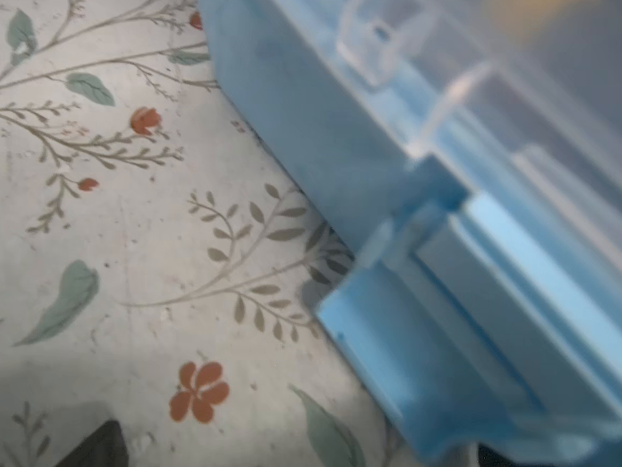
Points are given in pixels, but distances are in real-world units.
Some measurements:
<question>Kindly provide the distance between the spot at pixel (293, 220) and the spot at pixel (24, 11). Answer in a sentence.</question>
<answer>It comes to 144 mm.</answer>
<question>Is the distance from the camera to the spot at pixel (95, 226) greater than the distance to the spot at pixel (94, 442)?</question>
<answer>Yes.</answer>
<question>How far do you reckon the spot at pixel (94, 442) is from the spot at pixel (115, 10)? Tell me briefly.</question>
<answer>Somewhere around 157 mm.</answer>
